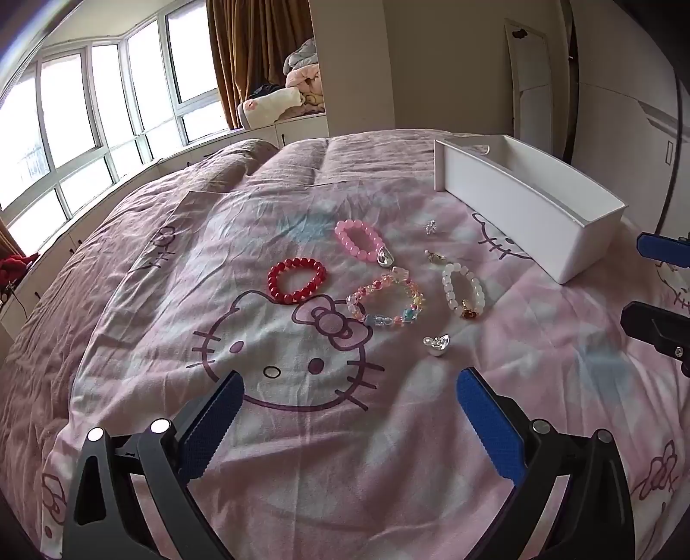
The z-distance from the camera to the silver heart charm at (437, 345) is 230mm.
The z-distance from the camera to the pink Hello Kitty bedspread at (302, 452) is 161mm.
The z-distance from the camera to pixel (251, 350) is 216mm.
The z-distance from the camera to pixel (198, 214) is 423mm.
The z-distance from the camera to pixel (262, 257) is 318mm.
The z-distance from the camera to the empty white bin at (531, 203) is 250mm.
